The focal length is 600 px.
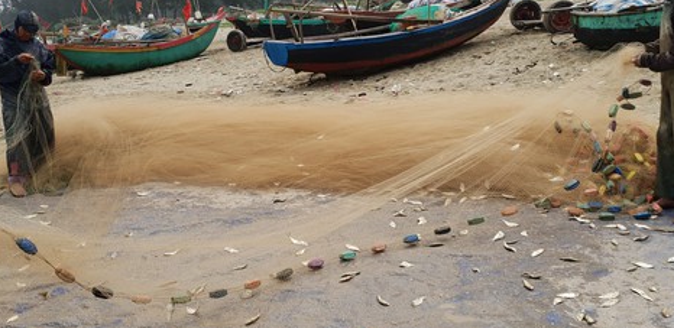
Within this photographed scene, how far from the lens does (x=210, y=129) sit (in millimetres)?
5547

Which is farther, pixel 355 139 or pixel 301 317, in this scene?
pixel 355 139

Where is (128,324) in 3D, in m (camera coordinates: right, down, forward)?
(-1.05, 0.80, 2.92)

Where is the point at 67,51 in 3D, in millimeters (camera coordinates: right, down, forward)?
(-6634, -2775, 14174)

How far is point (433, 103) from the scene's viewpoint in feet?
18.9

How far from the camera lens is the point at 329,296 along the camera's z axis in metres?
3.14

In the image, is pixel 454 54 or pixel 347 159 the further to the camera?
pixel 454 54

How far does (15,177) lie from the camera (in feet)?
16.9

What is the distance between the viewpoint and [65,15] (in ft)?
181

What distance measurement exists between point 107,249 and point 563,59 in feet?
25.9

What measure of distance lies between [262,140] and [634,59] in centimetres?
299

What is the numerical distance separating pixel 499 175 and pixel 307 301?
2.08 m

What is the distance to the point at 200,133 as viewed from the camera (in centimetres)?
553

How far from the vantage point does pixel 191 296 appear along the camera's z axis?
318 cm

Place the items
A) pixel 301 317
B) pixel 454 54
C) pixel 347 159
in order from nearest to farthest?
pixel 301 317 < pixel 347 159 < pixel 454 54

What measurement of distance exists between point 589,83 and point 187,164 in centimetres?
344

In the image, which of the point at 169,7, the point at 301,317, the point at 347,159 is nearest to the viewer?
the point at 301,317

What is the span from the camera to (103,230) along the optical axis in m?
4.16

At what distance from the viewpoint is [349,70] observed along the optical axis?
35.2 ft

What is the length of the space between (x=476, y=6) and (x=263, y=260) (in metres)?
10.9

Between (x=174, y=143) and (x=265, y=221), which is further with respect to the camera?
(x=174, y=143)

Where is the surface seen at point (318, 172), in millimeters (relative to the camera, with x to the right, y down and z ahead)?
(-158, 74, 5050)

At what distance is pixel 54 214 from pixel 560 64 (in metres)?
7.64
